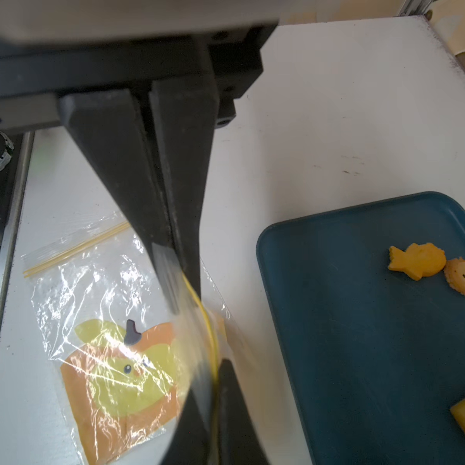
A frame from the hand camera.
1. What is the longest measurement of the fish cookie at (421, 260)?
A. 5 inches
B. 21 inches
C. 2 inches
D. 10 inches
C. 2 inches
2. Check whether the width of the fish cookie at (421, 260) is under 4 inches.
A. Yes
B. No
A. Yes
